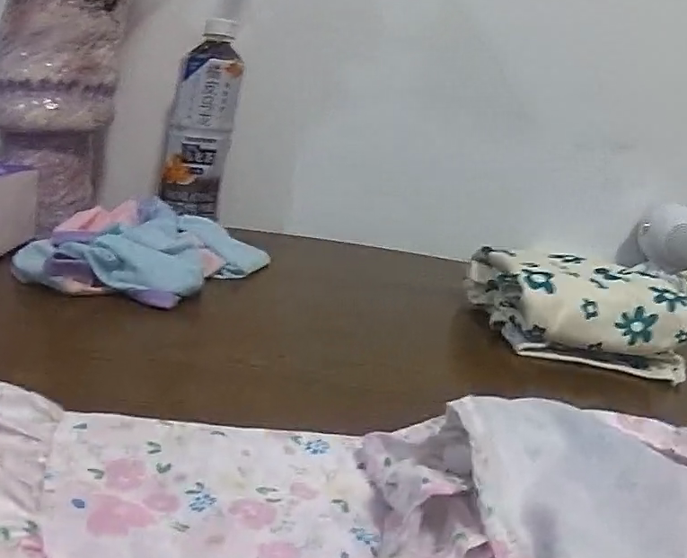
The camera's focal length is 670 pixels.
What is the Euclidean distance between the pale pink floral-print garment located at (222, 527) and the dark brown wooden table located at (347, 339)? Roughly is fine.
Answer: 0.24 metres
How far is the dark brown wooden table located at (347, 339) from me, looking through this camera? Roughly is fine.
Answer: 0.43 metres
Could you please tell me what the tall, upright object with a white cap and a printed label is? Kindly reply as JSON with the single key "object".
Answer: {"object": "bottle"}
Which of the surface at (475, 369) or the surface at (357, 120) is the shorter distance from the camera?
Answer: the surface at (475, 369)
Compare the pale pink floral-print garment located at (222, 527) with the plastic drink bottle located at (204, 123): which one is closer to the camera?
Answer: the pale pink floral-print garment
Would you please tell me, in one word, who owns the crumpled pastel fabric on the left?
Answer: Unknown
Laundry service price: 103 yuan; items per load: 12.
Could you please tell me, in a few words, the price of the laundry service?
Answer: 103 yuan
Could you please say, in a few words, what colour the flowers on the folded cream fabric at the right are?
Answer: Dark teal green
